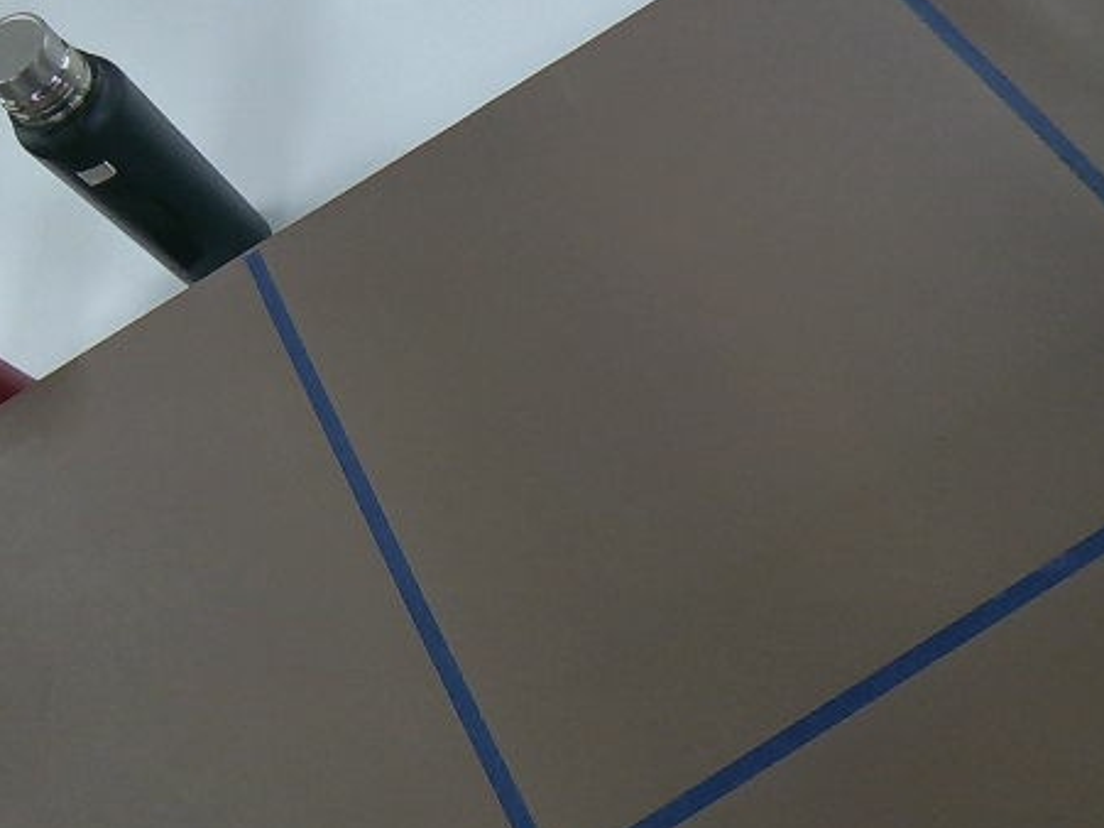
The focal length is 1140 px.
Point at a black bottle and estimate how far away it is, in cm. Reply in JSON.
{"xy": [77, 111], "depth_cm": 61.2}
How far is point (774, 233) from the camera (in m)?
0.604
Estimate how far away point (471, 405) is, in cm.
60.4
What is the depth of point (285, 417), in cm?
62.7
